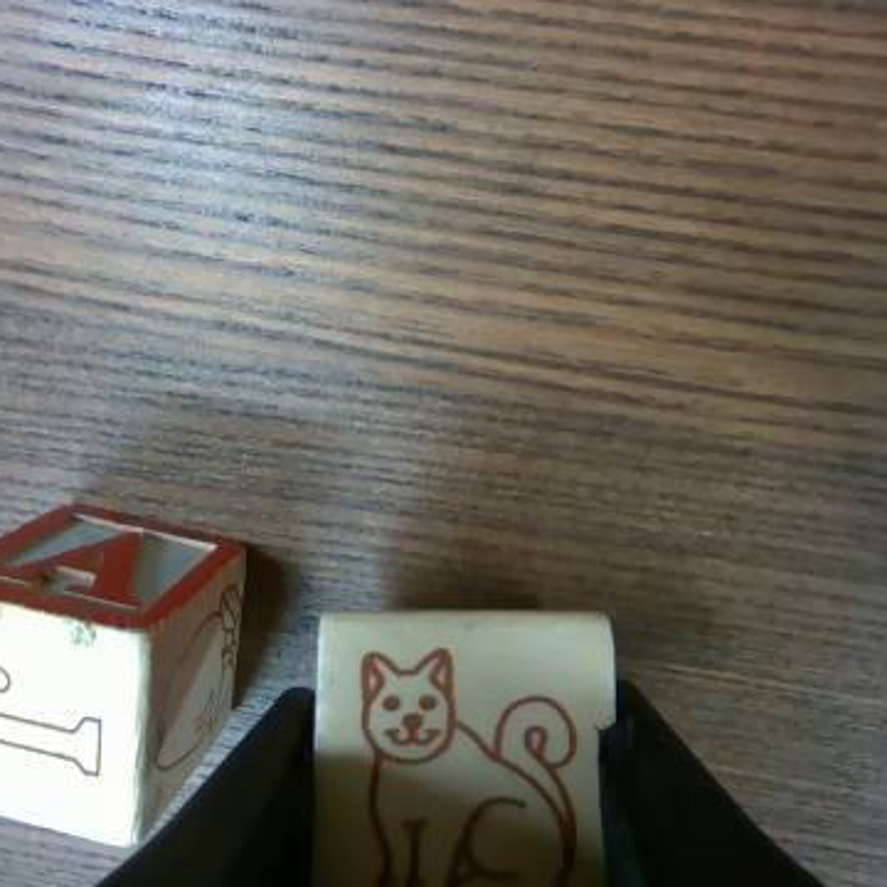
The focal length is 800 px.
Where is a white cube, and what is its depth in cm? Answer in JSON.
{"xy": [82, 614], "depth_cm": 9.1}
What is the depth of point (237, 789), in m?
0.068
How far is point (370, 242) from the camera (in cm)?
10.5
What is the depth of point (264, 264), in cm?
10.7
